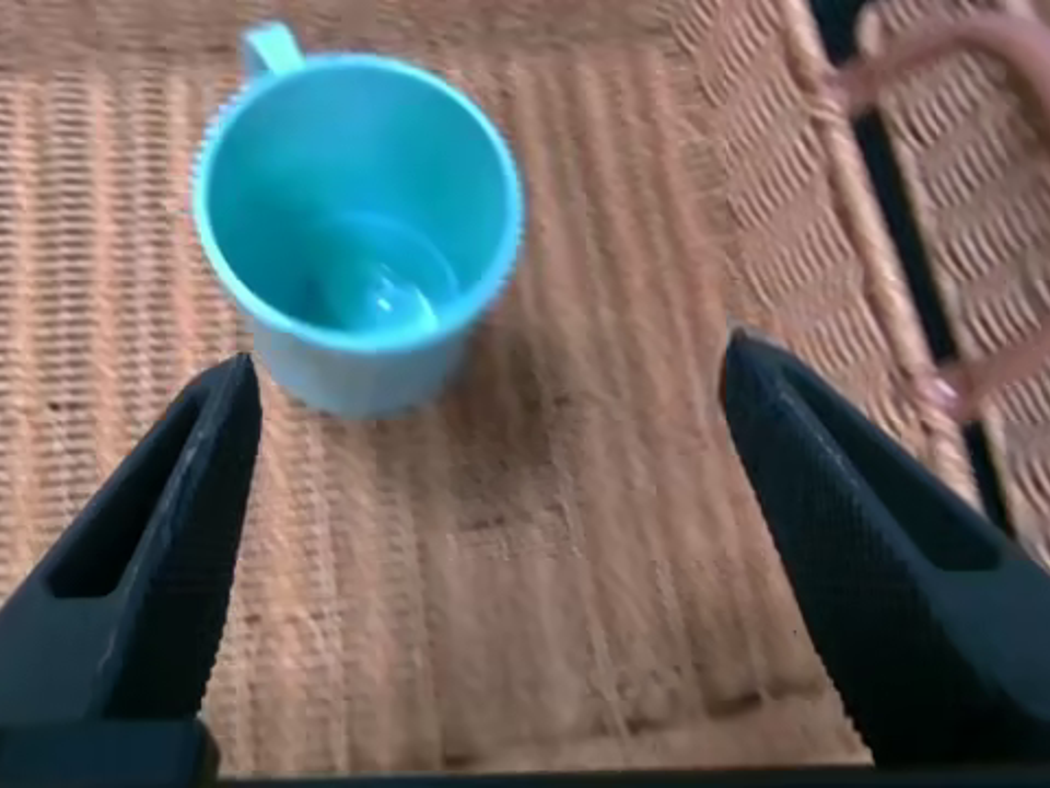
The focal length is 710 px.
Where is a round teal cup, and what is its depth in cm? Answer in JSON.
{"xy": [355, 178], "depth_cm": 21.6}
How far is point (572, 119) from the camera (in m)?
0.301
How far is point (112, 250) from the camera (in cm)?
26.7
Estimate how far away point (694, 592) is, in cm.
25.1
